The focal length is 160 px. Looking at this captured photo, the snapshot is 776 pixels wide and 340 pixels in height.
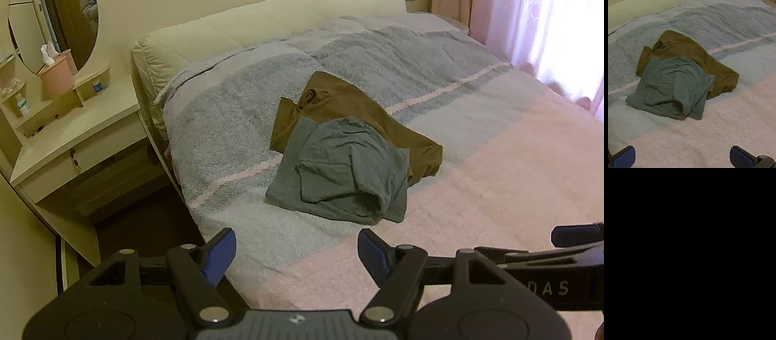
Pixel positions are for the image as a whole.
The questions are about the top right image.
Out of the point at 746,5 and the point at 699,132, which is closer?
the point at 699,132

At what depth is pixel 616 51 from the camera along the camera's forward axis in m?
0.727

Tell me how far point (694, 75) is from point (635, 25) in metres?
0.495

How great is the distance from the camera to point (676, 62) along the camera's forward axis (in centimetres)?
65.9

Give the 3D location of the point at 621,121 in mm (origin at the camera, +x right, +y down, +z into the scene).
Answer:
(-252, 129, 516)

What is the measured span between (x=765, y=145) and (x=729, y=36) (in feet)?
2.040

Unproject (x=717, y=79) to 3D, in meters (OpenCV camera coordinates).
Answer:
(0.103, -0.017, 0.642)

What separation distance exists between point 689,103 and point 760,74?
400 millimetres

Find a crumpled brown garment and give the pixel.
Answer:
(694, 55)

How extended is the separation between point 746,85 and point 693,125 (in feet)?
0.979

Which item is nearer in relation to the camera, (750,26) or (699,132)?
(699,132)

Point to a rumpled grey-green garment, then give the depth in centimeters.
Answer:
(672,87), 56.3 centimeters

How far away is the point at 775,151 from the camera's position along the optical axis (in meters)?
0.425

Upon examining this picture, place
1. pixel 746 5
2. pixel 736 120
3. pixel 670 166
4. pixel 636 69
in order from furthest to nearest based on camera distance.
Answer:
pixel 746 5, pixel 636 69, pixel 736 120, pixel 670 166

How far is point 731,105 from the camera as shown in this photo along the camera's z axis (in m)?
0.571

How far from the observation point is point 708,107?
1.856 ft

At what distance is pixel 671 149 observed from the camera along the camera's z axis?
45.6 centimetres

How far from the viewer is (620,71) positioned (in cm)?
67.4

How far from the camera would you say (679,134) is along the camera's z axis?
0.494m
